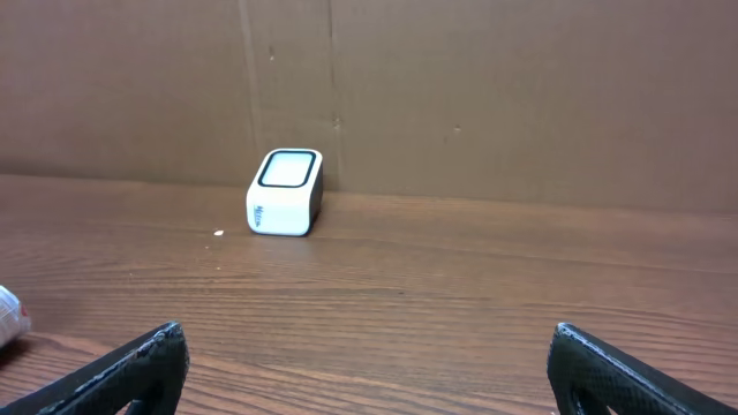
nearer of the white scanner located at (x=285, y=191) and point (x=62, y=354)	point (x=62, y=354)
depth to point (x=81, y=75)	670 mm
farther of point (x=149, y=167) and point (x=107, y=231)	point (x=149, y=167)
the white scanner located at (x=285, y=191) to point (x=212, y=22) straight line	313 mm
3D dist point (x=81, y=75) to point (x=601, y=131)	881 mm
